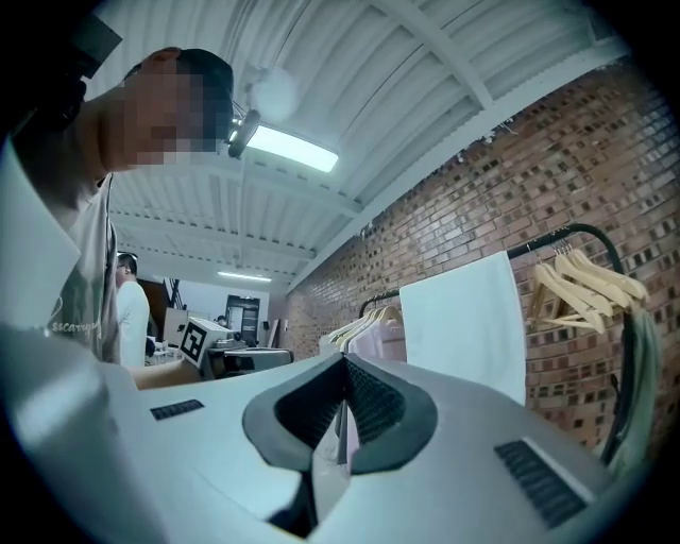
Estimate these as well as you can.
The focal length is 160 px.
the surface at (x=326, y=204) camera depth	1.744 m
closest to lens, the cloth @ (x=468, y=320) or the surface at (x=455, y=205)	The cloth @ (x=468, y=320)
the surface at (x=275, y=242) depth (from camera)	2.802 m
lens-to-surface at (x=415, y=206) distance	1.139 m
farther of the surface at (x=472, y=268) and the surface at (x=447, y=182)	The surface at (x=447, y=182)
